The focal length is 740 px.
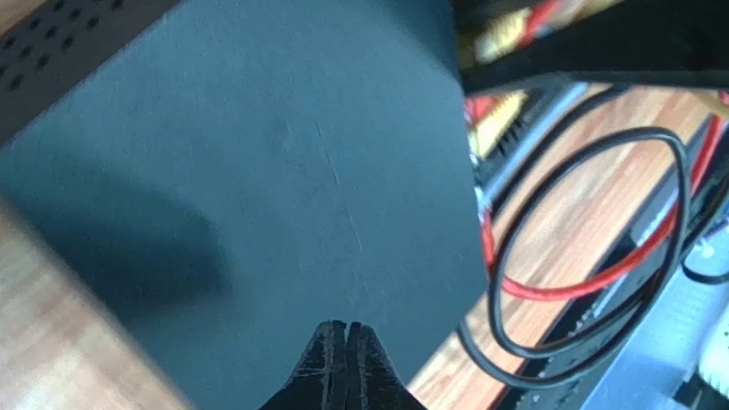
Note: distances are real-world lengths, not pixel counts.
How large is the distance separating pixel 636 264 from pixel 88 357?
1.311ft

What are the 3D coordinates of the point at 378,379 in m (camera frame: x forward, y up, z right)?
(0.110, -0.027, 0.002)

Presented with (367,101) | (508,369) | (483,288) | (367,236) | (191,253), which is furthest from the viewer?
(508,369)

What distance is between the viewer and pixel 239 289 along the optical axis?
0.495 feet

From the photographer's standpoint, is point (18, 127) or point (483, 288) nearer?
point (18, 127)

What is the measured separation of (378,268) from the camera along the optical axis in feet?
0.627

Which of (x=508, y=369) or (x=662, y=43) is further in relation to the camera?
(x=508, y=369)

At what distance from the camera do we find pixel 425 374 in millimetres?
310

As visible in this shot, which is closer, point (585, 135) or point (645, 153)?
point (585, 135)

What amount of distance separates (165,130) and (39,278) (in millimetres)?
47

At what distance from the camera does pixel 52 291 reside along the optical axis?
0.147m

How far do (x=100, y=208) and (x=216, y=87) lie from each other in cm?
2.8

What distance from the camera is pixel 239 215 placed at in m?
0.142

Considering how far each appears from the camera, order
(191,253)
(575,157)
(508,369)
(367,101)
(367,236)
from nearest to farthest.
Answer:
(191,253)
(367,101)
(367,236)
(575,157)
(508,369)

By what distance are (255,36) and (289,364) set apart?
8.2 cm

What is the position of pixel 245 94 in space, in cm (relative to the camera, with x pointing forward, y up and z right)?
(13.1, 1.9, -2.1)

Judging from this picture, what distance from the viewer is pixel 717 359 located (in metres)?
0.916

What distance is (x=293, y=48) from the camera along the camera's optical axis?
13.6 cm

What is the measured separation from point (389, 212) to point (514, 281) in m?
0.168

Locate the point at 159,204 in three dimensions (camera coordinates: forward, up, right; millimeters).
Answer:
(125, 0, -35)

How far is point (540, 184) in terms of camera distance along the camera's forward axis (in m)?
0.313

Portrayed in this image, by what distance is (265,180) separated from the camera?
0.144 m

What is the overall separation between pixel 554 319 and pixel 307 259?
11.24 inches
